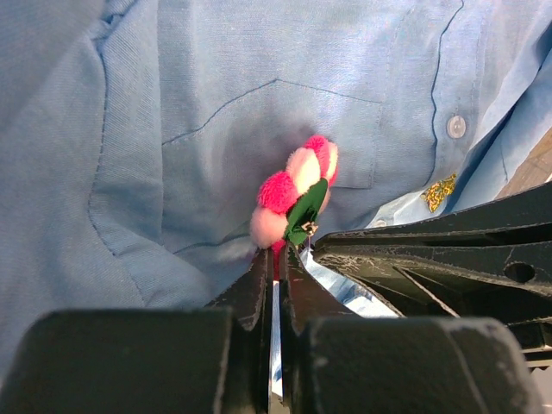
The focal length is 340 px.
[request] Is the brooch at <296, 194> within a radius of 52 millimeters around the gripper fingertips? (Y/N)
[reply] Y.
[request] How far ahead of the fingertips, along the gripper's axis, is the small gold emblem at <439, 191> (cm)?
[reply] Something like 9.4 centimeters.
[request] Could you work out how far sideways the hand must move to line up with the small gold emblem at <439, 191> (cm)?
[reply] Around 12.8 centimeters to the right.
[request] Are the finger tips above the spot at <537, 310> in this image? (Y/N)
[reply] Y.
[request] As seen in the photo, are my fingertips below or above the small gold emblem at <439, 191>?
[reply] In the photo, the fingertips are below the small gold emblem at <439, 191>.
